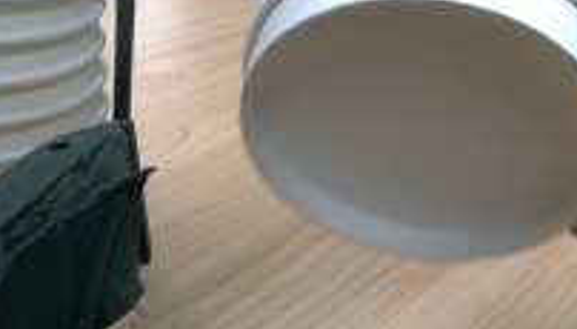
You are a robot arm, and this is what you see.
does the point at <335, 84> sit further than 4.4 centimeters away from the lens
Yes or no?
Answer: yes
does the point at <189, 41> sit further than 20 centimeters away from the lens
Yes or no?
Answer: yes
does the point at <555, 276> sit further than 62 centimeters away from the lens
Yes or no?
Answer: no
